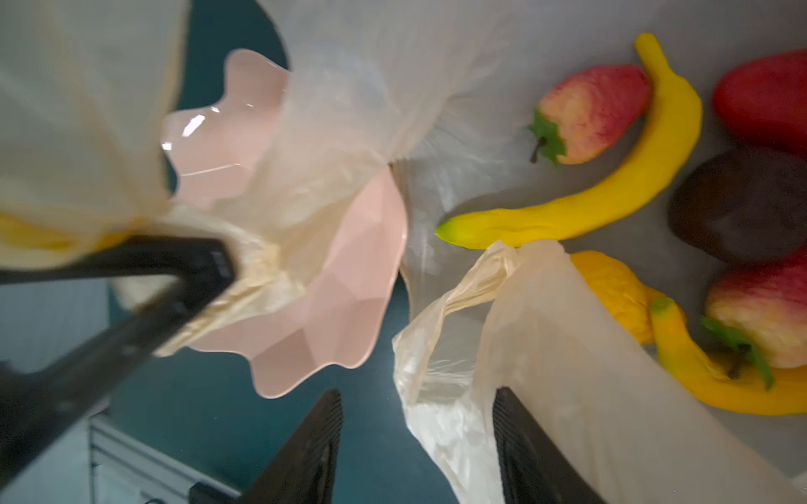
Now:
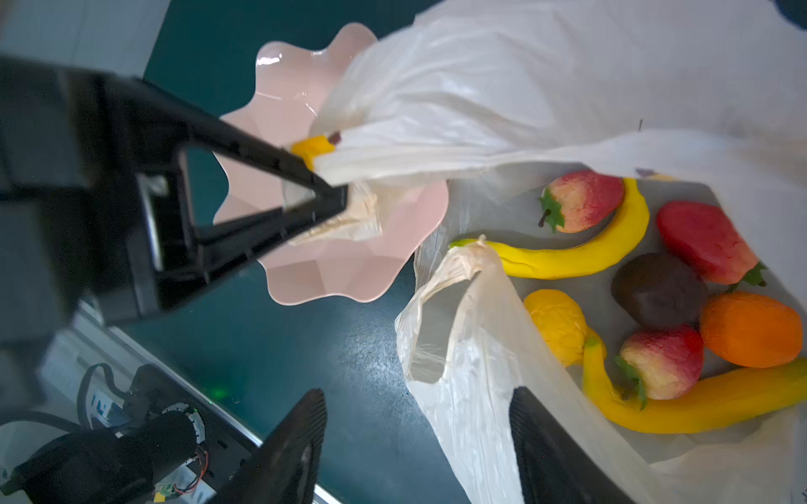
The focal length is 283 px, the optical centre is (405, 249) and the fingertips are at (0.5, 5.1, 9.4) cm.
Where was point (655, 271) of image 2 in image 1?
[733, 180]
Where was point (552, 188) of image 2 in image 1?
[542, 105]
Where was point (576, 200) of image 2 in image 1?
[577, 112]
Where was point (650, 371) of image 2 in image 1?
[766, 329]
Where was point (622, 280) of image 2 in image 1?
[682, 207]
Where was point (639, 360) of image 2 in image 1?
[744, 316]
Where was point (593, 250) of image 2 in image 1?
[626, 178]
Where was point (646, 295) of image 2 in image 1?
[728, 218]
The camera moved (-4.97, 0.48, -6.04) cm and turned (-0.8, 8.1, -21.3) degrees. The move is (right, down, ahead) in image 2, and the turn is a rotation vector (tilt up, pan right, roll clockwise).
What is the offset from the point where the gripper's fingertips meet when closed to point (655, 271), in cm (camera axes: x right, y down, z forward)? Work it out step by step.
Same point in image 1: (733, 180)
Lens distortion: small
Without the rotation = (733, 180) rotated by (0.8, -8.1, 21.3) degrees = (655, 286)
Shift in y = 286 − 271 = 15 px
Pixels from centre = 286 − 249 = 37 px
Depth = (focal length × move down − pixels from centre × move ahead) / shift = (283 × 0.48 − 37 × (-6.04)) / 15 = (135.84 − (-223.48)) / 15 = 359.32 / 15 = 24.0 cm
Right of the camera = (x − centre x) × depth / focal length = (655 − 405) × 24.0 / 283 = 21.2 cm
Down from the camera = (y − centre y) × depth / focal length = (271 − 249) × 24.0 / 283 = 1.9 cm
Offset = (right, down, depth) − fingertips = (21.2, 1.9, 24.0) − (0.5, 5.1, 9.4) = (20.7, -3.2, 14.6) cm
Is that point where the fingertips would close? no
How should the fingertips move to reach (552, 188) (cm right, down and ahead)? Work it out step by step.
Same point in image 1: (542, 105)
Lens distortion: small, but non-square pixels can throw off triangulation
Depth by eye ≈ 27.9 cm
Right of the camera ≈ 14.5 cm
Down from the camera ≈ -5.6 cm
Offset = (right, down, depth) − fingertips = (14.5, -5.6, 27.9) − (0.5, 5.1, 9.4) = (14.0, -10.7, 18.5) cm
Is that point where the fingertips would close? no
